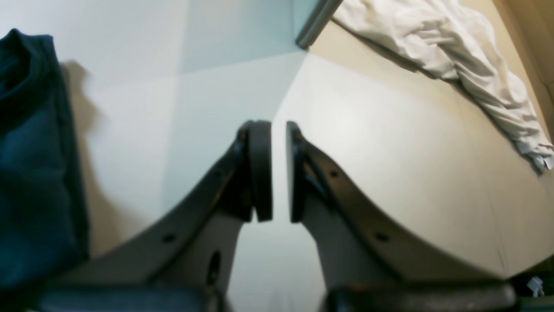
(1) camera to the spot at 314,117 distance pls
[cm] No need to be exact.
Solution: Its depth is about 33cm.
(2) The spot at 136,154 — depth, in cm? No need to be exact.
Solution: Roughly 22cm from the viewpoint.
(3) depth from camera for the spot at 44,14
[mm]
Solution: Somewhere near 223mm.
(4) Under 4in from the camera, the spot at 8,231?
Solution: No.
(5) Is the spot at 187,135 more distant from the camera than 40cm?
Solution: No.
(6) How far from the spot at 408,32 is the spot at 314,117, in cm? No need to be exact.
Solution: About 30cm.
